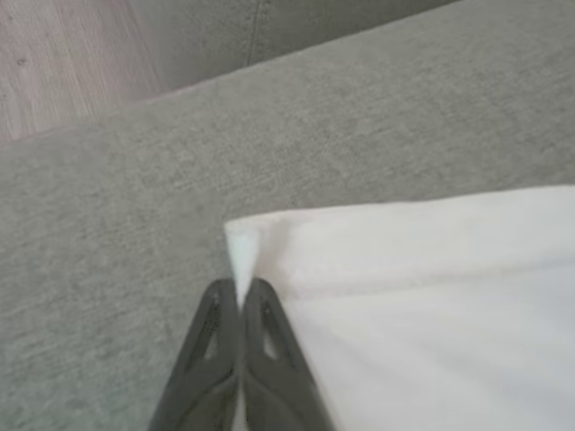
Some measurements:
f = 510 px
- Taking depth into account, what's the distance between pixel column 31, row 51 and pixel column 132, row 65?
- 12.2 cm.
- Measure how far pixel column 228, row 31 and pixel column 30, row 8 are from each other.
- 44.5 cm.
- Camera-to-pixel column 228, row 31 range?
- 29.0 cm.
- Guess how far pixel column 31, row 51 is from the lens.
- 57.4 cm.
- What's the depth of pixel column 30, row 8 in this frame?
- 60.2 cm.
